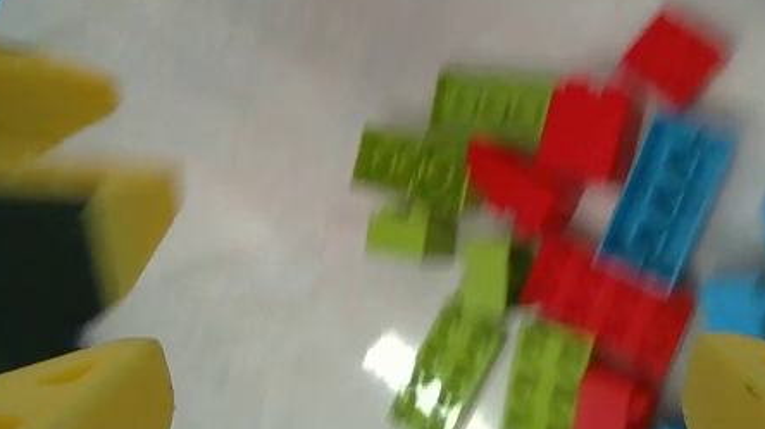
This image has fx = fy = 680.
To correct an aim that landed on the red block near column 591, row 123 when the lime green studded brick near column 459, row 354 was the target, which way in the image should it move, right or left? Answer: Left.
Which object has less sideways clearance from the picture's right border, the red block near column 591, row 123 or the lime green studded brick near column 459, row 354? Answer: The red block.
